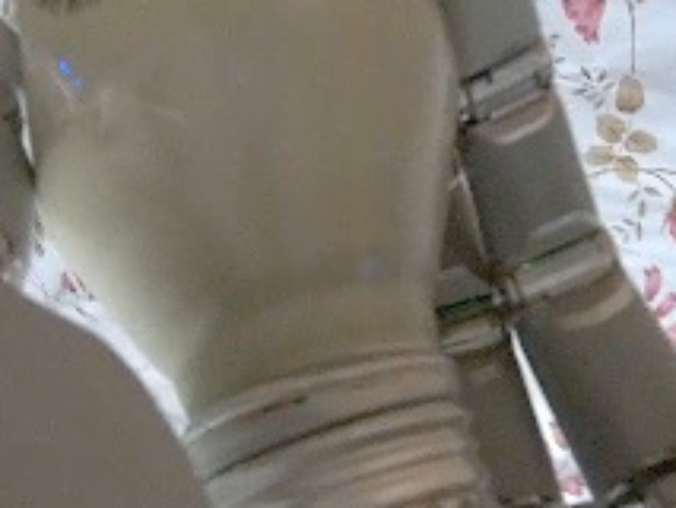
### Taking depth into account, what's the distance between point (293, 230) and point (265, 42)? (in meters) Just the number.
0.020

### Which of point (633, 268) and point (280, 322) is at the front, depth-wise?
point (280, 322)

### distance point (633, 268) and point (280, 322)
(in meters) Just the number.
0.564

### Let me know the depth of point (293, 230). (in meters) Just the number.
0.085

